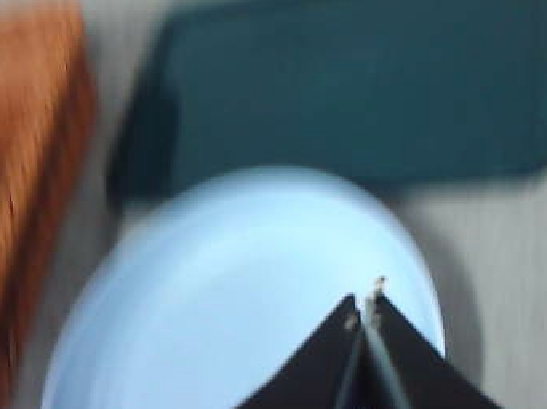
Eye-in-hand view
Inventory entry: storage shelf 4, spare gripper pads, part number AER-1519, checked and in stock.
What's the range from the camera to the surface at 309,35? Roughly is fine. Answer: 416 mm
Depth of the surface at 176,240 from the viewer? Roughly is fine. Answer: 388 mm
Nearer to camera: the surface at 536,136, or the surface at 155,190? Answer: the surface at 536,136
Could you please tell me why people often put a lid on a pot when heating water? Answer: A lid keeps the heat and steam in, so the water boils sooner.
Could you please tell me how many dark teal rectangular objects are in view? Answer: There is one dark teal rectangular object in view.
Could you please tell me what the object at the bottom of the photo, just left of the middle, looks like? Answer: It looks like a round, light blue plate or shallow dish.
depth check: the point at 2,64 beyond the light blue plate at 226,304? Reply YES or NO. Answer: YES
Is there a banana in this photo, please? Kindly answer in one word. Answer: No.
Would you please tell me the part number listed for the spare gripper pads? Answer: The part number listed for the spare gripper pads is AER-1519.
